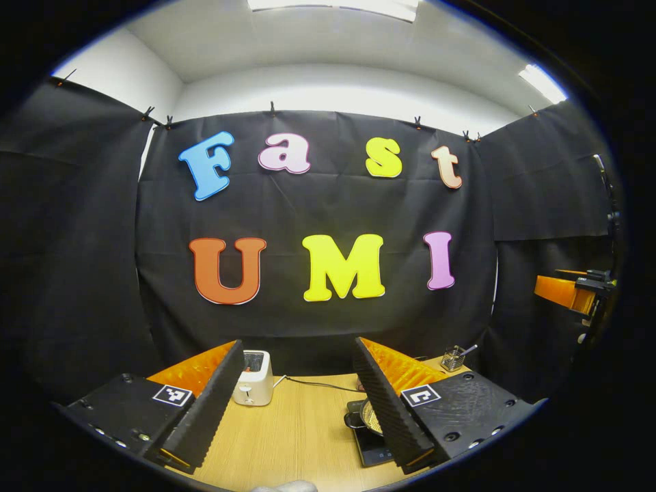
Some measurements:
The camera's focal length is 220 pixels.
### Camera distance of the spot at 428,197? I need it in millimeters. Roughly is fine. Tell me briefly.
Somewhere near 793 mm.

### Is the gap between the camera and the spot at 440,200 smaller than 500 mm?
No.

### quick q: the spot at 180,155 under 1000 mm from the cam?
Yes.

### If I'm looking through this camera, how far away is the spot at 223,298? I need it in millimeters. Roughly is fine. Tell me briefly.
Looks like 642 mm.

